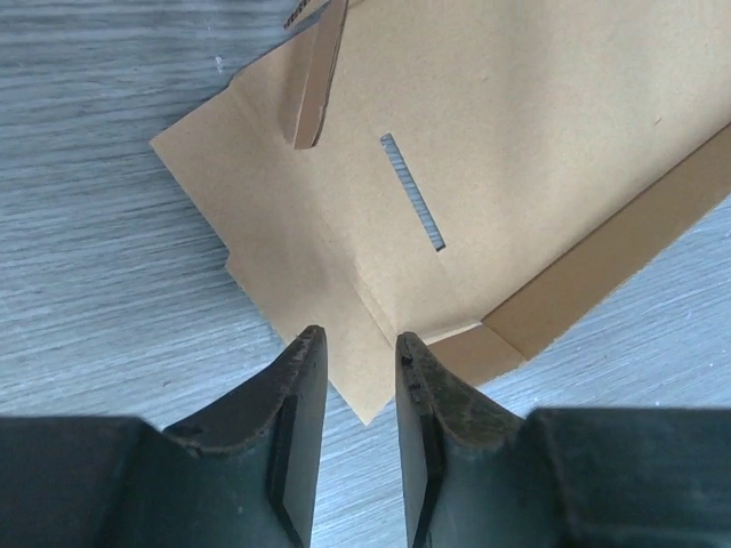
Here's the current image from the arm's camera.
**How far back from the lens is pixel column 315, row 75?**
The image puts pixel column 315, row 75 at a depth of 6 inches.

**Estimate the distance that separates pixel column 330, row 249 and pixel column 112, row 369.**
The direct distance between pixel column 330, row 249 and pixel column 112, row 369 works out to 3 inches.

**Along the viewing direction, how far away is pixel column 48, row 303?**
Pixel column 48, row 303 lies at roughly 6 inches from the camera.

